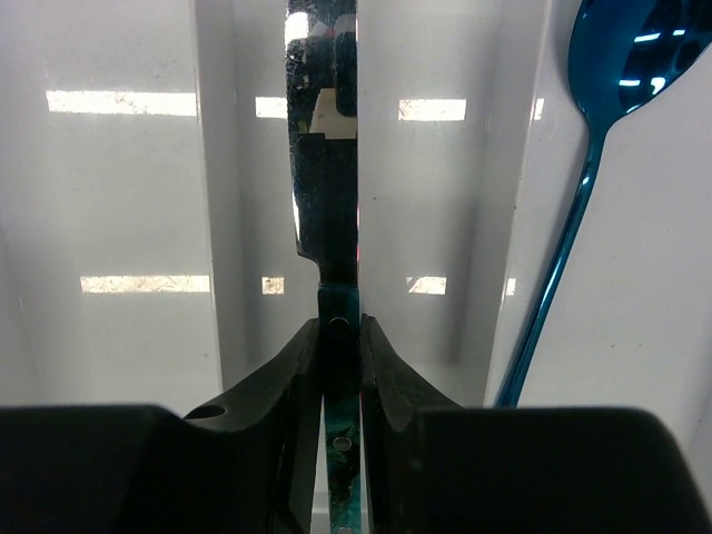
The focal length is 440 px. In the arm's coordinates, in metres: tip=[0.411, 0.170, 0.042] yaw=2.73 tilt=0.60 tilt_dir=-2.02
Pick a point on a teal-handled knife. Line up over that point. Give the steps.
Teal-handled knife: pixel (325, 189)
Spot straight below the gripper: (342, 327)
Gap right in the picture ≈ -0.002 m
Gap up in the picture ≈ 0.048 m
Picture right, in the arm's axes = (cos(yaw), sin(yaw)) = (cos(2.73), sin(2.73)) = (-0.916, 0.400)
Picture up, in the arm's axes = (-sin(yaw), cos(yaw)) = (-0.400, -0.916)
Move = gap right × picture right + gap up × picture up = -0.002 × (-0.916, 0.400) + 0.048 × (-0.400, -0.916) = (-0.017, -0.045) m
New position = tip + move = (0.411, 0.170) + (-0.017, -0.045) = (0.394, 0.125) m
Length of the move = √((-0.017)² + (-0.045)²) = 0.048 m
Lined up to begin with (within 0.02 m)? 0.048 ≥ 0.02, so no
